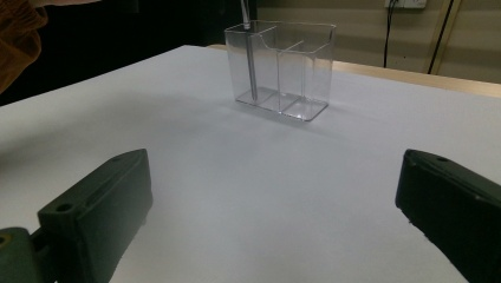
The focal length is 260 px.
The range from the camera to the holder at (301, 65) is 0.28 m.
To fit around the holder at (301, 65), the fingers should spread 0.13 m.
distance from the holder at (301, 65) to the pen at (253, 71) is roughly 0.07 m
